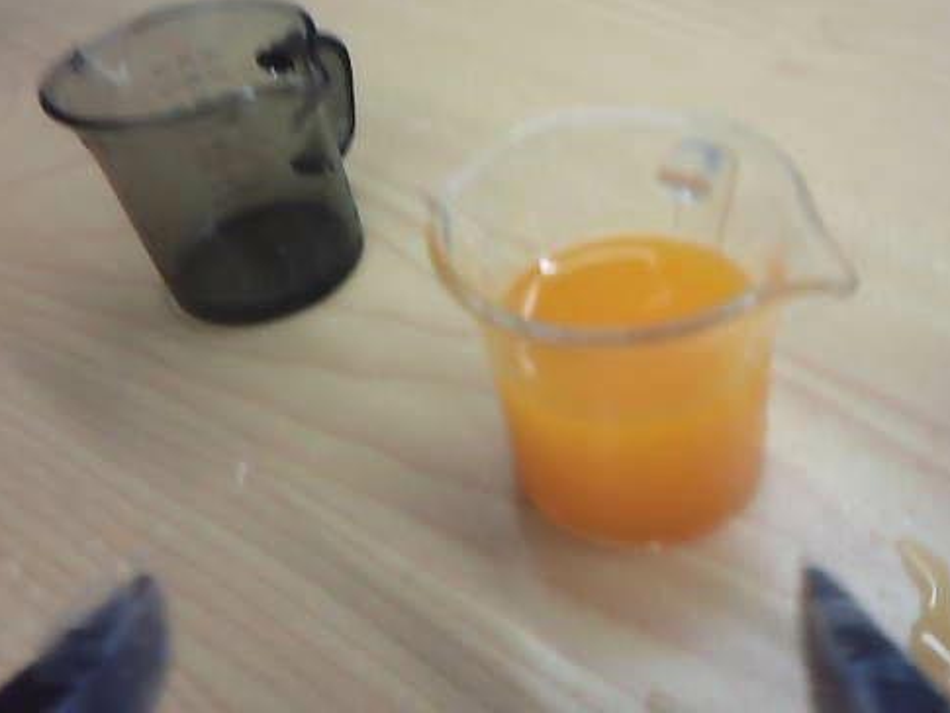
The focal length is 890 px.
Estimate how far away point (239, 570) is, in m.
0.17
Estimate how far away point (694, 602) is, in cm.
15.4
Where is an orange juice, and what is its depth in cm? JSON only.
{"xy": [631, 379], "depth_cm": 13.5}
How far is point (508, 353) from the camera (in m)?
0.14
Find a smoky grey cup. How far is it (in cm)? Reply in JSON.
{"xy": [226, 155], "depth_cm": 18.6}
